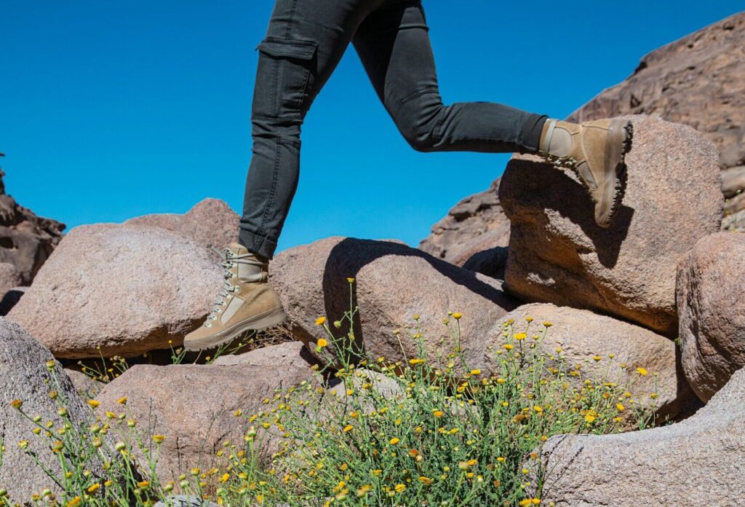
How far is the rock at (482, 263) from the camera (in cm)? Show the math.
Edges: (462, 266), (506, 265)
Real size ≈ 30.5 cm
Size in the image = √((506 − 462)² + (266 − 265)²) = 44 px
Focal length ≈ 690 px
Distance from the camera = focal length × real size ÷ size in the image = 690 × 30.5 ÷ 44 = 478.3 cm
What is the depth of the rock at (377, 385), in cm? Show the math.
Edges: (329, 389), (402, 388)
Real size ≈ 35.2 cm
Size in the image = √((402 − 329)² + (389 − 388)²) = 73 px
Distance from the camera = focal length × real size ÷ size in the image = 690 × 35.2 ÷ 73 = 332.7 cm
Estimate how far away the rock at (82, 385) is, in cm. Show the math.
Edges: (64, 369), (102, 389)
Real size ≈ 26.2 cm
Size in the image = √((102 − 64)² + (389 − 369)²) = 43 px
Distance from the camera = focal length × real size ÷ size in the image = 690 × 26.2 ÷ 43 = 420.4 cm
